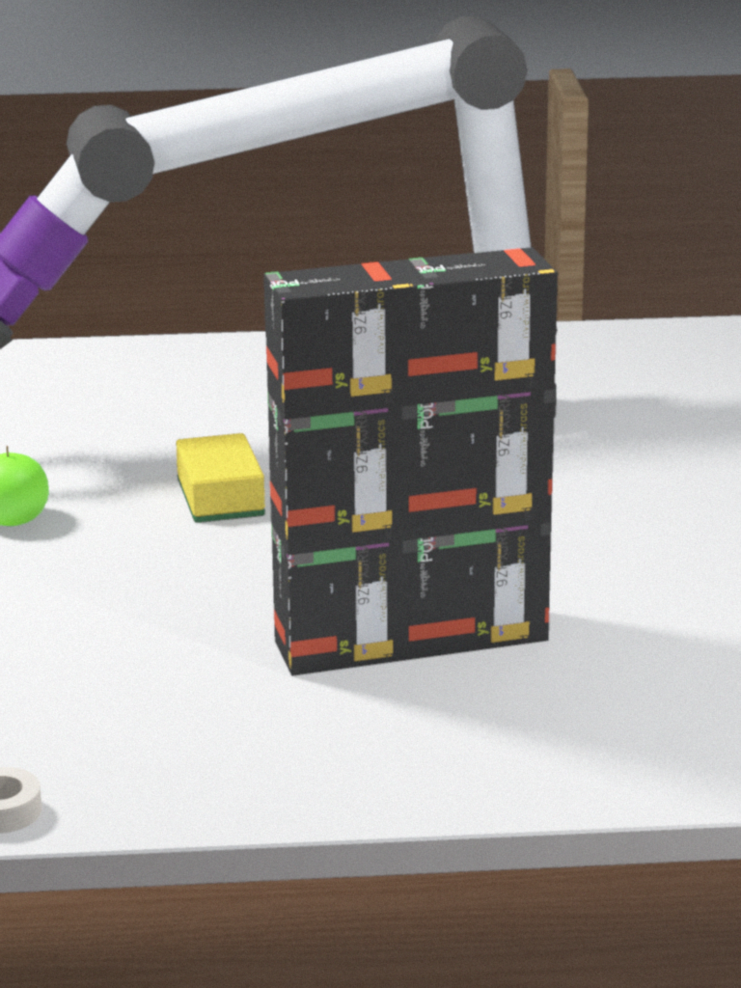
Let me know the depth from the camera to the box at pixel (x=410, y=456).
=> Around 1.82 m.
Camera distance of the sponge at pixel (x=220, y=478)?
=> Looks like 2.10 m.
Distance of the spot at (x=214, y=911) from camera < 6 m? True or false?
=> true
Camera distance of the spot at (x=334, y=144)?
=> It's 5.92 m away.
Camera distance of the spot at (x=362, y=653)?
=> Roughly 1.88 m.
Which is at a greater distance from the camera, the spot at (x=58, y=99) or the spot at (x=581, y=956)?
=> The spot at (x=58, y=99), it's more distant.
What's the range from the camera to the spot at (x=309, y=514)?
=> Depth: 1.82 m.
